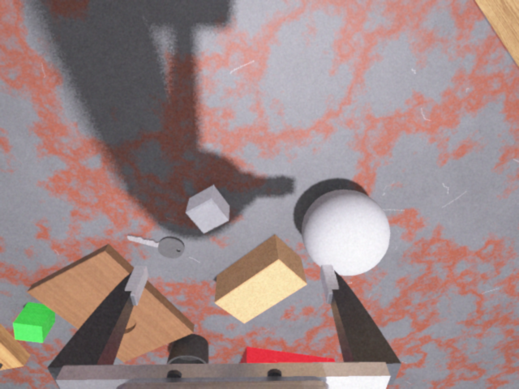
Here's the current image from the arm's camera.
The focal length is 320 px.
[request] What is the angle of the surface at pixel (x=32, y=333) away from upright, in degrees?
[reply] 90 degrees
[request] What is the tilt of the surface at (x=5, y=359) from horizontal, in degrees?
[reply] 0 degrees
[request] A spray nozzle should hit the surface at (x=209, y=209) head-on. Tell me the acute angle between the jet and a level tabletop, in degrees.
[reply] 90 degrees
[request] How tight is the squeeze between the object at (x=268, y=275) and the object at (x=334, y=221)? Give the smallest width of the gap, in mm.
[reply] 23 millimetres
